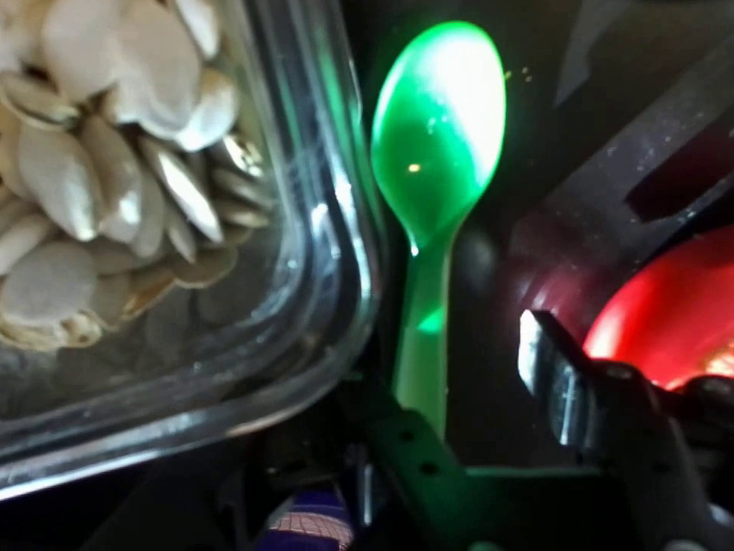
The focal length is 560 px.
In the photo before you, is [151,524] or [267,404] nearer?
[151,524]

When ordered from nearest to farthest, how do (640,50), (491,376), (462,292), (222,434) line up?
(222,434)
(640,50)
(462,292)
(491,376)

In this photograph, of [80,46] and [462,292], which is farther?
[462,292]

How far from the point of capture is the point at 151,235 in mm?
94

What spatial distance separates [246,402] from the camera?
4.37 inches

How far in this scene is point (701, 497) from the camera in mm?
82

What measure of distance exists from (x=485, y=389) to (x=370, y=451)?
0.127 m

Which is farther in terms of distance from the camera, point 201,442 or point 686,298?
point 686,298

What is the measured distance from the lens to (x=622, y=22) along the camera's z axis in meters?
0.141

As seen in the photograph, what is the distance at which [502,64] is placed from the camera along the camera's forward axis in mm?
142

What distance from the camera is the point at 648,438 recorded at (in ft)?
0.316

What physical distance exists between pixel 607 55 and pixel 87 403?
0.147 m

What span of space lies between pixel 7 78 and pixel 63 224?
0.078ft

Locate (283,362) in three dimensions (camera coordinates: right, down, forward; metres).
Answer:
(-0.016, 0.017, 0.108)

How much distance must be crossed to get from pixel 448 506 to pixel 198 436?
5.1cm

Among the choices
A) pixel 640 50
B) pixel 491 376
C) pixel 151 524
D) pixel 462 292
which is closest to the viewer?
pixel 151 524

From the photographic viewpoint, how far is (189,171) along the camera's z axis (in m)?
0.090

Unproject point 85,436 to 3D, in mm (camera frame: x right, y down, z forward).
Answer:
(-57, 33, 112)

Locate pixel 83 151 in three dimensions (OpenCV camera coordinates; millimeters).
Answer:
(-46, -20, 90)

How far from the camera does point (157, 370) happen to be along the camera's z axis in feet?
0.362

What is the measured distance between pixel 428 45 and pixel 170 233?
6.9 centimetres

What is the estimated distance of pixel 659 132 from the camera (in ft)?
0.520
